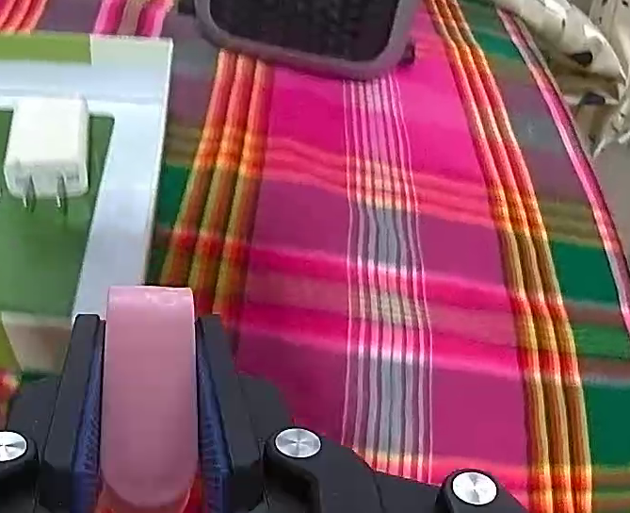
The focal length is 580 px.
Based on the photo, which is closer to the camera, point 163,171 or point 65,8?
point 163,171

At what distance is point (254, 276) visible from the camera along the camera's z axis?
214 mm

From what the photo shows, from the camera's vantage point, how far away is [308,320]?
0.683ft

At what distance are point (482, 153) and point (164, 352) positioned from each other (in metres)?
0.233

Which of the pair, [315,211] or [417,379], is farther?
[315,211]

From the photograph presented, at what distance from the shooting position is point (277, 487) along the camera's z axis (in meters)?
0.080

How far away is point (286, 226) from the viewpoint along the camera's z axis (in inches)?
9.14

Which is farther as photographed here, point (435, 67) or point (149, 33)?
point (435, 67)

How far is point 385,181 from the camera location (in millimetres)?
262

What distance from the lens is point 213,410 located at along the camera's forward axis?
91 mm

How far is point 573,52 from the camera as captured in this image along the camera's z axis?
1.563 ft

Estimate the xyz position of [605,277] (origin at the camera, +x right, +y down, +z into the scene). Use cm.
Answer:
(14.4, 1.4, 25.8)

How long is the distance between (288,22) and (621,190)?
0.629 m

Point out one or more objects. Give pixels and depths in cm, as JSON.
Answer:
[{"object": "pink case", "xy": [148, 405], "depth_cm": 9.9}]

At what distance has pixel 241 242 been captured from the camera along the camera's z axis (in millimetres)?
222

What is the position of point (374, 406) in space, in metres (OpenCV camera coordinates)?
(0.022, 0.051, 0.193)

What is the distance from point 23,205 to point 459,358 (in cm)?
17.9
